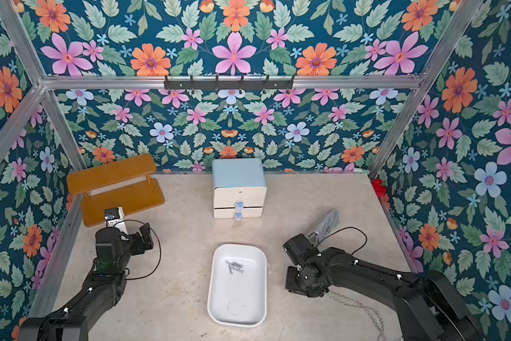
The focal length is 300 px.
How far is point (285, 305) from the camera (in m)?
0.889
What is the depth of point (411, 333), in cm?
47.2
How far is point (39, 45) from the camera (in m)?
0.876
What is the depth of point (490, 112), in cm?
74.5
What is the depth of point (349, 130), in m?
1.114
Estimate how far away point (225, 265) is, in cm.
96.8
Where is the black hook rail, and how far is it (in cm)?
(191, 84), 93.3 cm
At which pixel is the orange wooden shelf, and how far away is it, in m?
(148, 194), 1.161 m
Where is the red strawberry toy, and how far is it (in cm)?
(380, 189), 118.2 cm
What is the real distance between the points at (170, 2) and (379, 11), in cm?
55.4
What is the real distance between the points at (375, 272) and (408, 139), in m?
0.715
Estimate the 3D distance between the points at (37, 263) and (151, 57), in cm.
74.1
